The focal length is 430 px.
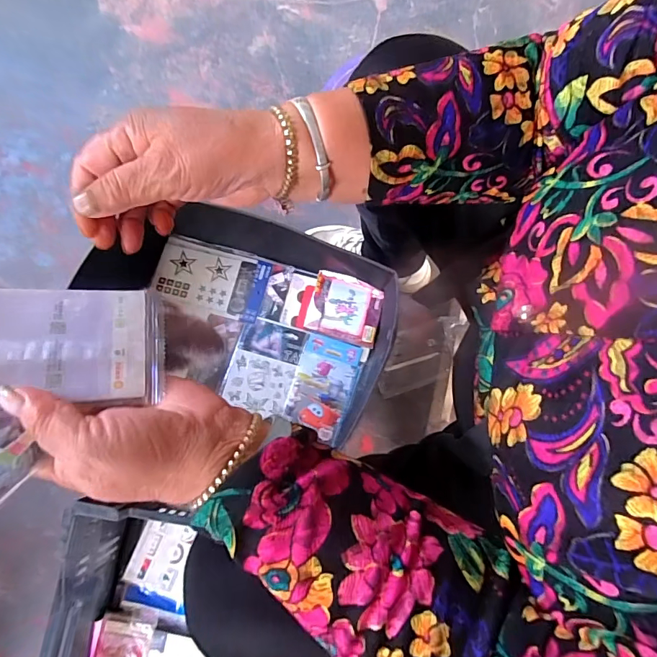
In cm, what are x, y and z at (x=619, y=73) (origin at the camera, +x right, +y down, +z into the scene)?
(15.4, -13.6, 21.4)

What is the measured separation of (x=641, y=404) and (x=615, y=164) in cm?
11.8

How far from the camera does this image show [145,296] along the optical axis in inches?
11.02

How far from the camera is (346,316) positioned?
736 mm

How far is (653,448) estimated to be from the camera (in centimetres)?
16.4

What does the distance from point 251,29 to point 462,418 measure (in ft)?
3.024

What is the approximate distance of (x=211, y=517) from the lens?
0.226 metres

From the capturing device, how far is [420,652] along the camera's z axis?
224mm

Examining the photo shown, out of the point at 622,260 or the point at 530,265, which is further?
the point at 530,265

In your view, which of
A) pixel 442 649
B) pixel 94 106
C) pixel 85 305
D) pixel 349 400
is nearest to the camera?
pixel 442 649

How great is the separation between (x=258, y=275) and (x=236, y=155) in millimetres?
533

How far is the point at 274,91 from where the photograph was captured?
0.848 m

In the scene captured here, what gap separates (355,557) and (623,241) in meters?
0.205

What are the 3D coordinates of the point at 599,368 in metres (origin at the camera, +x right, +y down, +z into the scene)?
(0.123, 0.018, 0.191)

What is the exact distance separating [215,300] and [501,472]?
0.613 meters

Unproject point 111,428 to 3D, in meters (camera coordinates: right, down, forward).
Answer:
(-0.107, 0.049, 0.216)

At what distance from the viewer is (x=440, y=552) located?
24.2 centimetres

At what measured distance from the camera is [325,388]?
723 mm

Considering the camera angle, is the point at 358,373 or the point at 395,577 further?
the point at 358,373

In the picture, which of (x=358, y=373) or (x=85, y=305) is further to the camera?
(x=358, y=373)

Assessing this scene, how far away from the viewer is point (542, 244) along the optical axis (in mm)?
240

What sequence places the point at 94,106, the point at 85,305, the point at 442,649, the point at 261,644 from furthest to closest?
1. the point at 94,106
2. the point at 261,644
3. the point at 85,305
4. the point at 442,649

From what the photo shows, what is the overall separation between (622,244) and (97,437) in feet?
0.874
